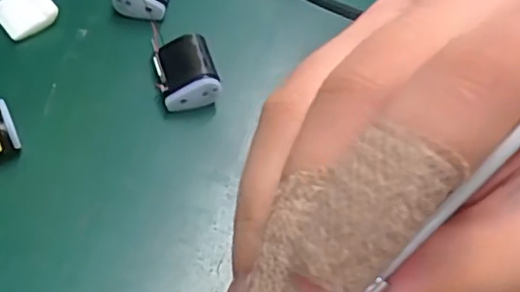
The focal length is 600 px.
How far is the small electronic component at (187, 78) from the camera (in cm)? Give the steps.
Edges: (175, 38), (196, 109)
True size ≈ 4.7 cm
Size in pixels = sqrt((196 - 175)^2 + (109 - 38)^2) = 74 px
Distance = focal length * true size / size in pixels = 600 * 4.7 / 74 = 38.1 cm
